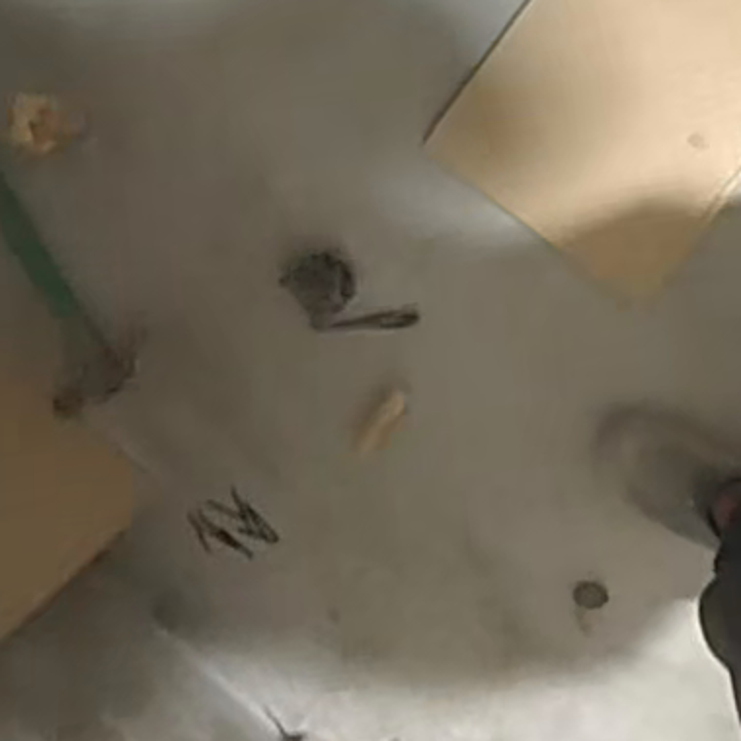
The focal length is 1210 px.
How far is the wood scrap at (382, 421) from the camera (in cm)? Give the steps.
Edges: (402, 389), (361, 454)
True span ≈ 8.6 cm
Apparent span = sqrt((402 - 361)^2 + (454 - 389)^2) = 77 px
Distance from the camera = focal length * true span / apparent span = 1210 * 8.6 / 77 = 135.1 cm
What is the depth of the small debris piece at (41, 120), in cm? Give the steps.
Edges: (7, 124), (85, 124)
True span ≈ 8.6 cm
Apparent span = 85 - 7 = 78 px
Distance from the camera = focal length * true span / apparent span = 1210 * 8.6 / 78 = 133.4 cm
